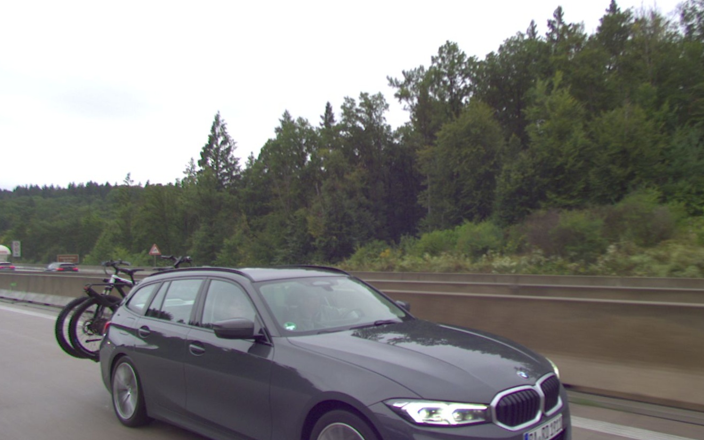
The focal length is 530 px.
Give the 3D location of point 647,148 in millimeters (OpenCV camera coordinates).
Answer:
(22995, -5333, 40889)

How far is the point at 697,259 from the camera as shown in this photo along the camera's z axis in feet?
74.8

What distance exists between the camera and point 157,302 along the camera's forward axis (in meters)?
6.44

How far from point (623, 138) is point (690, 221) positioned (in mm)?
9649

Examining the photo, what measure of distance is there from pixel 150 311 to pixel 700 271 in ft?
81.6

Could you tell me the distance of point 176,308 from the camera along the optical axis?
6477 mm

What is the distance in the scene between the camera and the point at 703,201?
37206 mm

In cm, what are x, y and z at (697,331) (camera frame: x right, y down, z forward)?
(342, 108, 508)

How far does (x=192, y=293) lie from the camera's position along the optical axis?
6770 mm

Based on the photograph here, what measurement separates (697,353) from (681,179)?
40.5 m

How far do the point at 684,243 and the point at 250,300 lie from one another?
90.9 ft

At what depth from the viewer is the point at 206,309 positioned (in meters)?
6.70

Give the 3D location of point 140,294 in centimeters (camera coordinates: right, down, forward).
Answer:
(-270, 93, 683)

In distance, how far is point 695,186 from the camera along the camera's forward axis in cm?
3901

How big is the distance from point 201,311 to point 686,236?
34316 mm

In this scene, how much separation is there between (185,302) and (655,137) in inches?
1869

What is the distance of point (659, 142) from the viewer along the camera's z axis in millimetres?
43991

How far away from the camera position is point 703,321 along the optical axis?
16.6 feet
